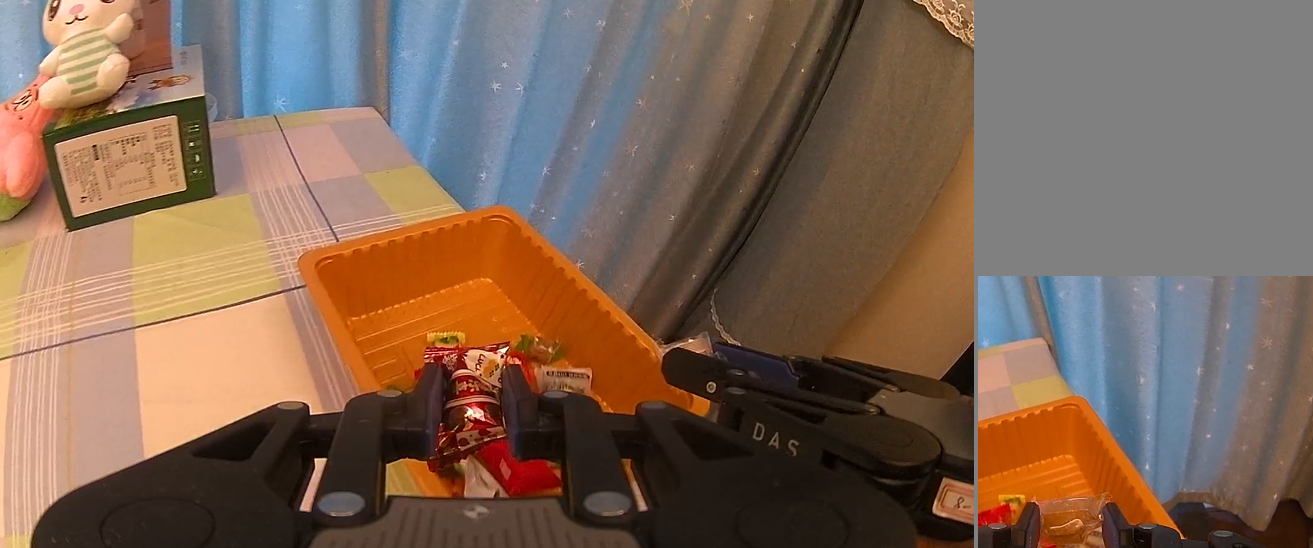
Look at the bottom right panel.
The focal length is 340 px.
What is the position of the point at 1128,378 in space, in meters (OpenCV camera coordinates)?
(-0.043, -0.089, 0.922)

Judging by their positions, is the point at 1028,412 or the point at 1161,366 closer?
the point at 1028,412

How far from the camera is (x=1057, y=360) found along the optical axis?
2.705 ft

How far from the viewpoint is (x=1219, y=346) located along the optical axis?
93.3 cm

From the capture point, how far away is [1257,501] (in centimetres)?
119.1

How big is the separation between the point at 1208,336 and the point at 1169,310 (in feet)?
0.482

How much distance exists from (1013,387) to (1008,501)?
0.921ft

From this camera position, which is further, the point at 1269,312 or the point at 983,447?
the point at 1269,312

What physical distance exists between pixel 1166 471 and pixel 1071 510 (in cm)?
105.1

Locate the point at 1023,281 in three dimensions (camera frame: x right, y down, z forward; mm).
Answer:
(-263, -298, 713)

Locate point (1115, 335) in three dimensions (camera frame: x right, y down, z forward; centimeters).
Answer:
(-7.3, -19.5, 87.6)

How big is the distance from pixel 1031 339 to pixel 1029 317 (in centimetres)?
6.1

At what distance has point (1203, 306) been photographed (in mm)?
867

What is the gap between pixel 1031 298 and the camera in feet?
2.356

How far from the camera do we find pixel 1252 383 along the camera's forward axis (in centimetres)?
100.3

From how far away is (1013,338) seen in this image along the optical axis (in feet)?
2.740

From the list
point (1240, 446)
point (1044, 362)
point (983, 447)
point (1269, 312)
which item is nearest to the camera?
point (983, 447)

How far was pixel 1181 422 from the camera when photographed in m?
1.067

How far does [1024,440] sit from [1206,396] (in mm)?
718

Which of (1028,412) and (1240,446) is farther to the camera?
(1240,446)

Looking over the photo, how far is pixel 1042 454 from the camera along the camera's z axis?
41.3cm

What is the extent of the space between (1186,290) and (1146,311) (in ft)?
0.406

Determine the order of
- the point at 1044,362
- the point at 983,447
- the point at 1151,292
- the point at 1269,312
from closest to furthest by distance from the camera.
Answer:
the point at 983,447
the point at 1044,362
the point at 1151,292
the point at 1269,312
